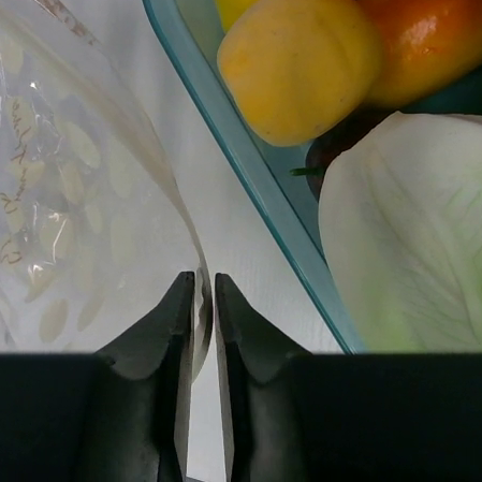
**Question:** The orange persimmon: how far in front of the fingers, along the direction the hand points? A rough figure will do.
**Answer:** Roughly 4 in.

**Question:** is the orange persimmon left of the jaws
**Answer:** no

